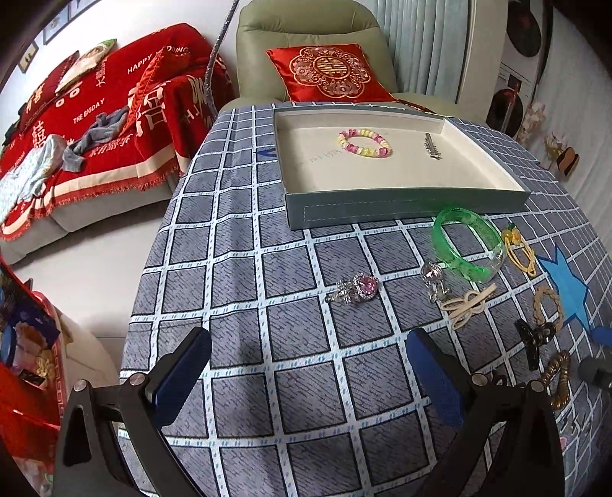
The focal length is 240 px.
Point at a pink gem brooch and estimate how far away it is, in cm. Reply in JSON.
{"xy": [356, 288], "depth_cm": 14.7}
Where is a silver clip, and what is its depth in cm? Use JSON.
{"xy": [431, 145], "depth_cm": 27.2}
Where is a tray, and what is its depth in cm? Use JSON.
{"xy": [402, 206], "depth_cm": 17.6}
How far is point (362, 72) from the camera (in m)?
0.688
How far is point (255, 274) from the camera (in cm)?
16.2
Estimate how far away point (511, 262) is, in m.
0.163
